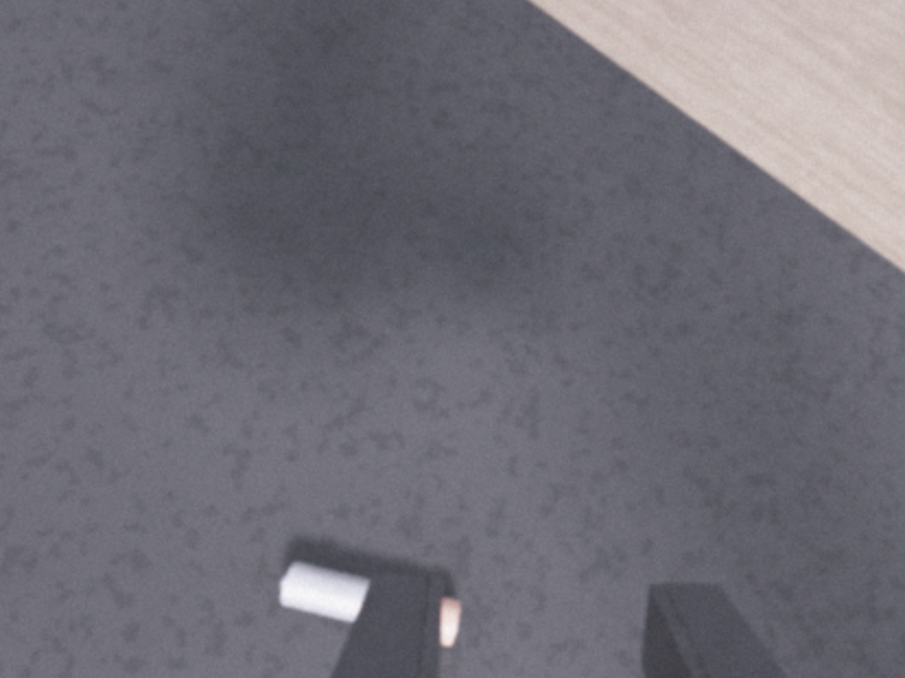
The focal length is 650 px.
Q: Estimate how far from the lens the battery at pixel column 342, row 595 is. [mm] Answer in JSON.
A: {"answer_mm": 160}
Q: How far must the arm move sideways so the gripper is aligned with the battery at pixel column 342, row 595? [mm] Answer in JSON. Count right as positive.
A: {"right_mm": -41}
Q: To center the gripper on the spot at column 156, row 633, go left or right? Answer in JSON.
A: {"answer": "left"}
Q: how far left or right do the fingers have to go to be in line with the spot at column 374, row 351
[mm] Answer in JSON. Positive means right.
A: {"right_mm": -39}
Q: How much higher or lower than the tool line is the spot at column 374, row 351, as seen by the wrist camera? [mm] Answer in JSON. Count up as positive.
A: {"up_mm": 6}
